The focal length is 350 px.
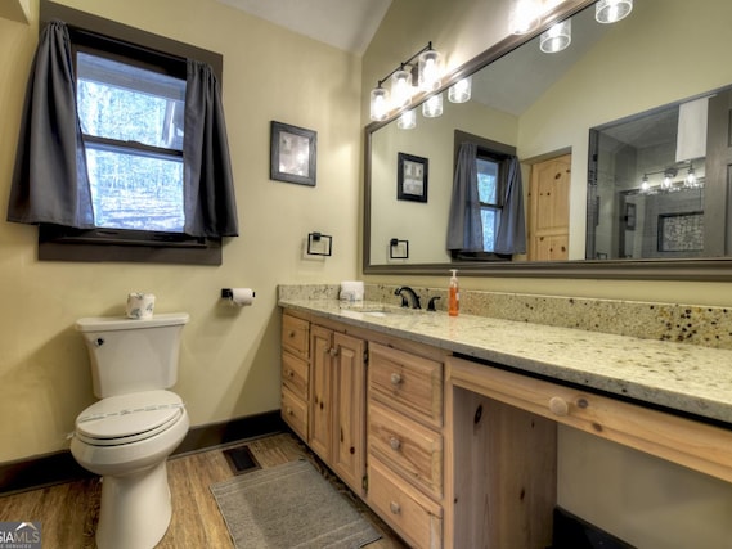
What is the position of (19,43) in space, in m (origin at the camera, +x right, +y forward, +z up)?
(-1.55, 1.61, 1.04)

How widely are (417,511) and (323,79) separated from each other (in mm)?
2448

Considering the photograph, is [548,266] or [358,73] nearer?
[548,266]

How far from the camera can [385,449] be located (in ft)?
4.28

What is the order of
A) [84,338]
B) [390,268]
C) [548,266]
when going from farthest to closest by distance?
[390,268] > [84,338] > [548,266]

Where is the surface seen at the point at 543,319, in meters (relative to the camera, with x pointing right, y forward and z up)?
(0.69, 1.36, -0.17)

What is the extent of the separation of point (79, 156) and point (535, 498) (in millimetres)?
2398

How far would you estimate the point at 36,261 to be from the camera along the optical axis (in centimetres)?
165

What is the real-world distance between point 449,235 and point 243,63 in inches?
62.1

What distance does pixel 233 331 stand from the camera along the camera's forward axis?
210 cm

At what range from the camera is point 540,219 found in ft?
4.67

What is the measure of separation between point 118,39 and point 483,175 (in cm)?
192

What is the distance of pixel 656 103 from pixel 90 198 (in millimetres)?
2292

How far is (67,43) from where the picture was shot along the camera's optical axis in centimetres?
165

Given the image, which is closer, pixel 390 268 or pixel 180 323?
pixel 180 323

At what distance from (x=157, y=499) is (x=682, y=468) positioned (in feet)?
5.93

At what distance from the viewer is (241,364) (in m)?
2.13

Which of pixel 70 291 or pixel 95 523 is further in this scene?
pixel 70 291

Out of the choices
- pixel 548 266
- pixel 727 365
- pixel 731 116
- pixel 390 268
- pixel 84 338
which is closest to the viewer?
pixel 727 365

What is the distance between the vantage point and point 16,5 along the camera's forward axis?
152 centimetres

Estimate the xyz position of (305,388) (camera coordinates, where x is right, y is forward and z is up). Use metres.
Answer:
(-0.32, 1.91, -0.62)

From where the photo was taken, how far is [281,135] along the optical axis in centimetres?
220

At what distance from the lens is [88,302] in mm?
1743
